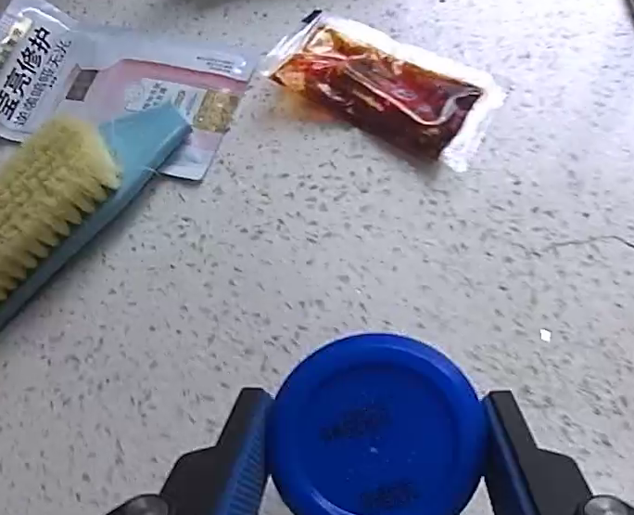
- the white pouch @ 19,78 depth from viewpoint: 21.5 centimeters
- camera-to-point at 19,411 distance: 17.8 centimeters
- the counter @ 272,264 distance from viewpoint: 18.3 centimeters
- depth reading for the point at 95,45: 22.3 centimeters
